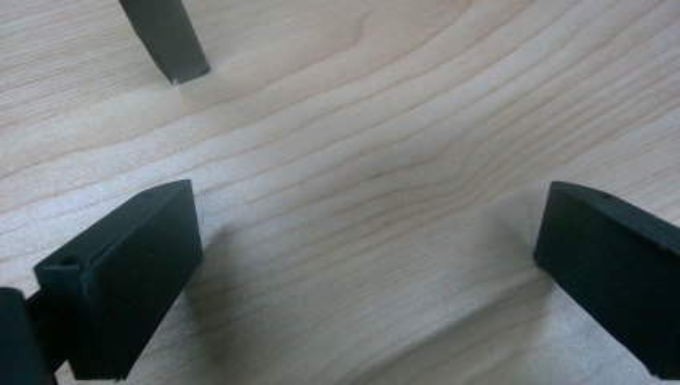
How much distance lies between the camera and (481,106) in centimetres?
11.7

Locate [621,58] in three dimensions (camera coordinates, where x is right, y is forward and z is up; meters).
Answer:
(0.106, 0.129, 0.050)

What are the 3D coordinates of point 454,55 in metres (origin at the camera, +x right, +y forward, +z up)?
(0.042, 0.125, 0.049)

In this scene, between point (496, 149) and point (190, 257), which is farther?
point (496, 149)

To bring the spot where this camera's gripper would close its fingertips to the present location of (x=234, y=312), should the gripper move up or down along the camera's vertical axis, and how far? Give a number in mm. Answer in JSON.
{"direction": "down", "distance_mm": 24}

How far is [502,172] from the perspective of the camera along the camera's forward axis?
10.7 centimetres

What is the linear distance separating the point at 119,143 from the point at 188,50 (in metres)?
0.035

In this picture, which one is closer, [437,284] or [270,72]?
[437,284]

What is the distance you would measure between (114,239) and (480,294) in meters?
0.085

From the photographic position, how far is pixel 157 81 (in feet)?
0.378

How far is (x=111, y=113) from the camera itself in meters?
0.110

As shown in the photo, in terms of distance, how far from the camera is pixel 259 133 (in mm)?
109

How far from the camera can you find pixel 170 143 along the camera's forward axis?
4.17 inches

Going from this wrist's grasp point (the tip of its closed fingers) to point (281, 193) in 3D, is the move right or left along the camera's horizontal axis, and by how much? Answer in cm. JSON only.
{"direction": "left", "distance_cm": 2.7}

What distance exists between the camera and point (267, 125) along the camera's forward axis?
0.361 ft

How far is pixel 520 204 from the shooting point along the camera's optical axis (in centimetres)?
10.3

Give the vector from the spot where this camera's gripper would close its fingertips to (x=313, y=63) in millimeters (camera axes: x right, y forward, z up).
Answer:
(-19, 8, 52)

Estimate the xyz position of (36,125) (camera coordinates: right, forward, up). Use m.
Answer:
(-0.094, 0.107, 0.021)

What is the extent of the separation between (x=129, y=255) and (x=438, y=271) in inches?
2.87

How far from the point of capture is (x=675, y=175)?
4.28 inches

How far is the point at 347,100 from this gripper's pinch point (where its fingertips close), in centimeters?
3.8

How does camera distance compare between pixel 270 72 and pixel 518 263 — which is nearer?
pixel 518 263

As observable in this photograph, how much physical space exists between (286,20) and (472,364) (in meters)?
0.126

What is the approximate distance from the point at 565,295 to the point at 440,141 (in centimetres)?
5.5

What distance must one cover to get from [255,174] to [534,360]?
89 mm
